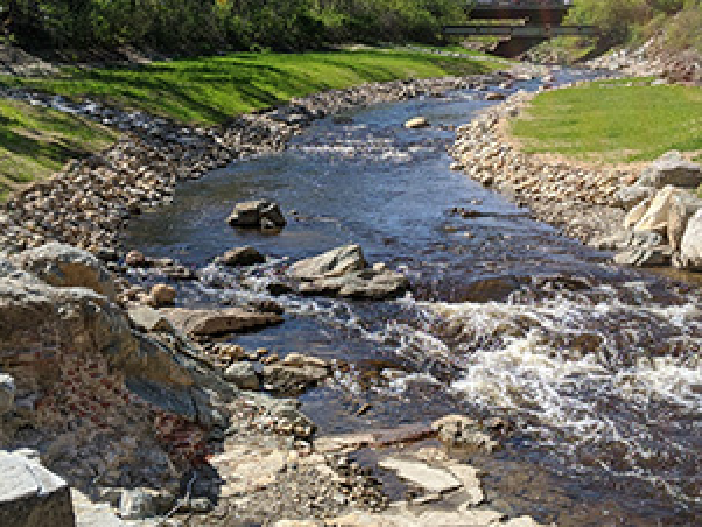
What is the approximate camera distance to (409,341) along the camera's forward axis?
13.2 meters

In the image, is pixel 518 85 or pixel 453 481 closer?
pixel 453 481

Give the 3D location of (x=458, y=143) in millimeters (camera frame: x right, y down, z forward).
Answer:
(3144, -3523, 30488)

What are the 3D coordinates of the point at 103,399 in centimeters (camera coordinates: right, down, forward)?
(-220, 121, 931)

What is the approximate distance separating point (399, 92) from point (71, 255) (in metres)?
37.1

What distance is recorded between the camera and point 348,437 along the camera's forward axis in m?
10.2

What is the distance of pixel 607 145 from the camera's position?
25.2 metres

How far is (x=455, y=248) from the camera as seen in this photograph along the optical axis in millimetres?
18061

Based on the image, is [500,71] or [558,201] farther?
[500,71]

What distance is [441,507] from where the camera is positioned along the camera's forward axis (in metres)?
8.76

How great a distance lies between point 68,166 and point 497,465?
14.7 metres

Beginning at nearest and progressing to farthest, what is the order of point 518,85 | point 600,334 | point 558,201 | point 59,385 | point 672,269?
point 59,385, point 600,334, point 672,269, point 558,201, point 518,85

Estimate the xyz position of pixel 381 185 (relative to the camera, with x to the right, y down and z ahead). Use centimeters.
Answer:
(71, -185, 2454)

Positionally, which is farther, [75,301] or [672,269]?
[672,269]

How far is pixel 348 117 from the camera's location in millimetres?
38213

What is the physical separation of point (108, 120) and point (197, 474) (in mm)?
19154

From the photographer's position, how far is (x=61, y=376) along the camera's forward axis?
30.0ft

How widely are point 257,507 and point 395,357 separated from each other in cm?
449

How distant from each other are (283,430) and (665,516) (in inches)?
141

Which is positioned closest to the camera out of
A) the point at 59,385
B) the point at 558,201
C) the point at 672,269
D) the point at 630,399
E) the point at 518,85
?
the point at 59,385

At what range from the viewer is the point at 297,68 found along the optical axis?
4468 centimetres

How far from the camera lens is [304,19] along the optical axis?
2331 inches

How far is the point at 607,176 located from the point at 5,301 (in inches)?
634
